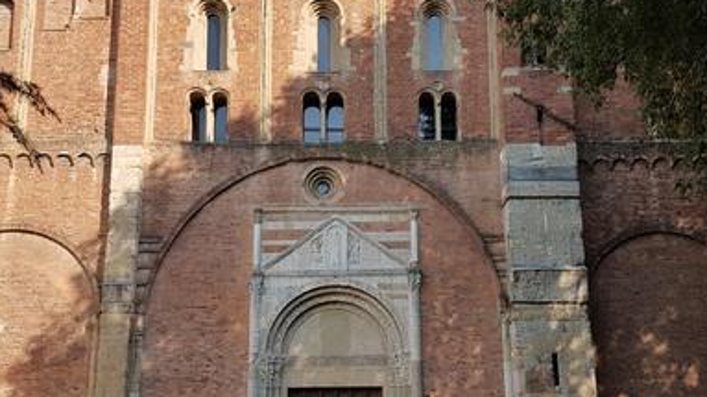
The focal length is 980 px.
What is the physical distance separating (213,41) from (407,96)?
170 inches

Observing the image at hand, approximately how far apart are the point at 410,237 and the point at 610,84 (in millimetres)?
6399

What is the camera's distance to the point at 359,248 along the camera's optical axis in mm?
19186

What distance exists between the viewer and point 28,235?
63.9 feet

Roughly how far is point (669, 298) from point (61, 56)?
13.2m

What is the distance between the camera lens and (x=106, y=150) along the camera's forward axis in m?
19.8

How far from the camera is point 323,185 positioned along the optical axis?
19.8 m

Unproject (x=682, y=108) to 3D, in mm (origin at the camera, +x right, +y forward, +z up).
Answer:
(4616, 13664, 1270)

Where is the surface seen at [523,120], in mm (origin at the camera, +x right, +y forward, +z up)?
(3385, 19468, 1545)

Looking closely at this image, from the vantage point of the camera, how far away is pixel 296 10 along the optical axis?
20622 mm

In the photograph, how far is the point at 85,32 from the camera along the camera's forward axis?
2066 centimetres

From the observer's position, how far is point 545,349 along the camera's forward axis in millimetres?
17961

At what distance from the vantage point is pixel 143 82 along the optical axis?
19967 millimetres

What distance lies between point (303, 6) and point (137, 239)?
595cm

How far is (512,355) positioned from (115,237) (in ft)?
25.9

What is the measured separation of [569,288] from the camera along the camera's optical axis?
18.3 metres

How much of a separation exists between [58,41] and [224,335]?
7.21m

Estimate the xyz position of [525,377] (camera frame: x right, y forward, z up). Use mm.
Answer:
(3122, 17805, -3255)
